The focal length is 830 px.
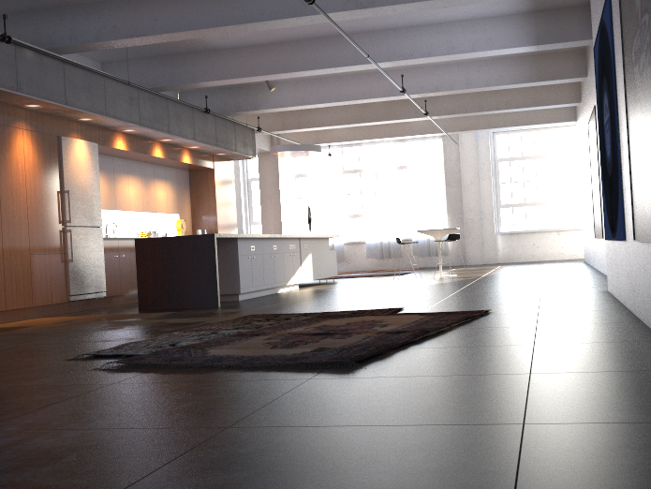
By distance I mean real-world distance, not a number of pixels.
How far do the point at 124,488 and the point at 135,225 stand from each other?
42.9ft

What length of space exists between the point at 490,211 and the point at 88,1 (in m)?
15.1

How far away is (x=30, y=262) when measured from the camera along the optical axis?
10.8 meters

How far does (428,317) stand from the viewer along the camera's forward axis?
703cm

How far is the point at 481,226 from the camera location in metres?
23.5

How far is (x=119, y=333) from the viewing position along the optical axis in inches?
303

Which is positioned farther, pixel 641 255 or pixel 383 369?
pixel 641 255

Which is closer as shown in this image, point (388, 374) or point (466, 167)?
point (388, 374)

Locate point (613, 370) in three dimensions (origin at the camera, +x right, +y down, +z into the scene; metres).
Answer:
(1.36, 0.60, 3.87)

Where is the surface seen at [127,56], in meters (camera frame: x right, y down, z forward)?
(-3.19, -3.03, 13.52)

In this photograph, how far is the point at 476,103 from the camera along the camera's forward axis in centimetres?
1799

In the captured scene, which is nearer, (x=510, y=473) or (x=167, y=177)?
(x=510, y=473)

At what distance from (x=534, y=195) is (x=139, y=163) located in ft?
41.2

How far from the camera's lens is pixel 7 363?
229 inches

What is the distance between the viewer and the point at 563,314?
6.84m

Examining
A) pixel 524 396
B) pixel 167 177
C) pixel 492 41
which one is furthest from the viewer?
pixel 167 177

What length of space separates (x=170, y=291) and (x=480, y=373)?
24.8 feet

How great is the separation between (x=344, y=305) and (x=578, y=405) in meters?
6.50

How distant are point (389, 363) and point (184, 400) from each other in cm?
128

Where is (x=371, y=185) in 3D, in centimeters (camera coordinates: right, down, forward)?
(135, -174, 2429)

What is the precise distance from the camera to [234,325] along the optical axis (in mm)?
7592

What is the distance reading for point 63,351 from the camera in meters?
6.41

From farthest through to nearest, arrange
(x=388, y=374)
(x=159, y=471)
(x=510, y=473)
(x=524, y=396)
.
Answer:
(x=388, y=374) > (x=524, y=396) > (x=159, y=471) > (x=510, y=473)
